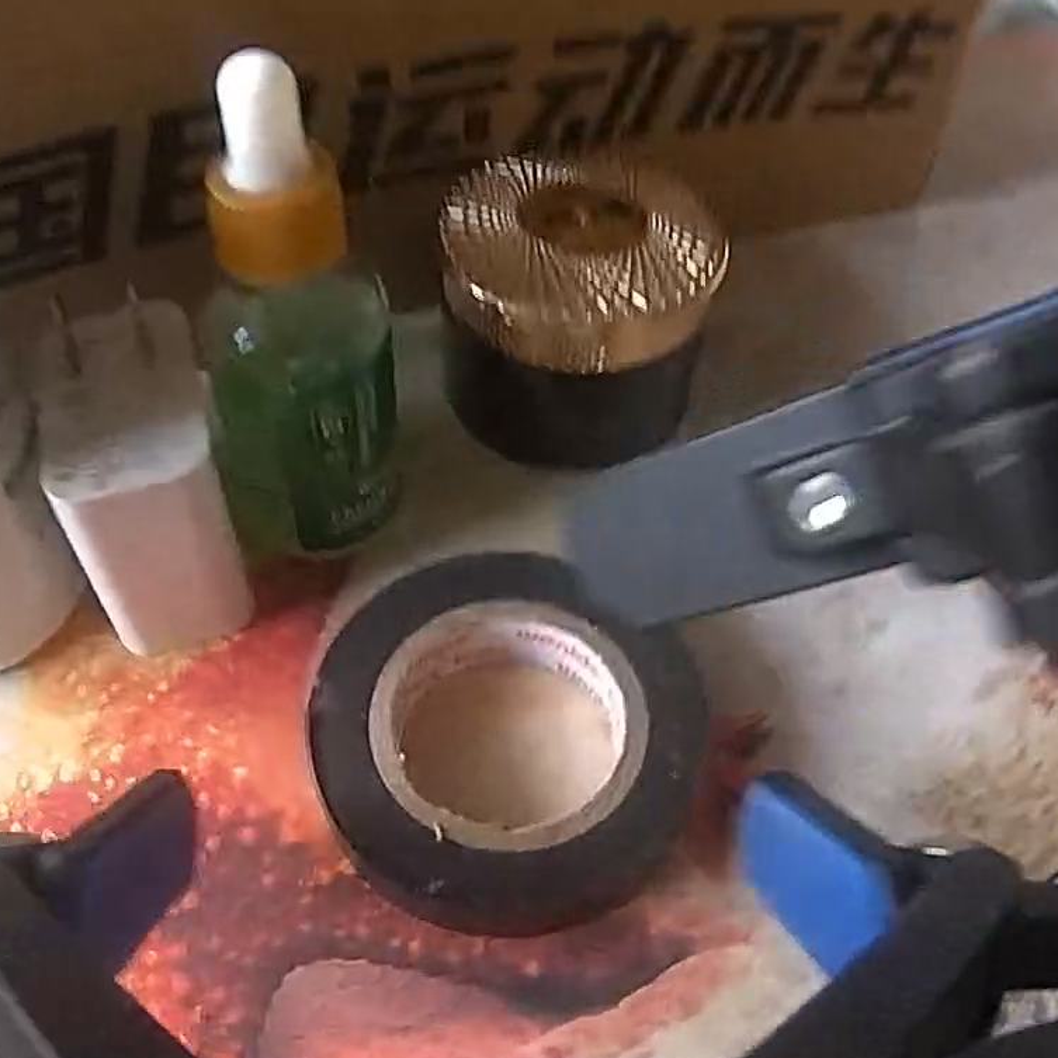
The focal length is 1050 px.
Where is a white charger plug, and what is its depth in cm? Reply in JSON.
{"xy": [146, 484], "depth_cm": 16.3}
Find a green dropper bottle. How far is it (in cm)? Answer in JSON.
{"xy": [294, 370], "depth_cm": 17.1}
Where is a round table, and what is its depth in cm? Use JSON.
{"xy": [953, 708], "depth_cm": 19.2}
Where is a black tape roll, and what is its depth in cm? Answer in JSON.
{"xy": [507, 738], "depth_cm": 18.2}
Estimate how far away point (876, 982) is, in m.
0.073
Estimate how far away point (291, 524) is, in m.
0.200
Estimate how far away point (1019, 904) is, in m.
0.083
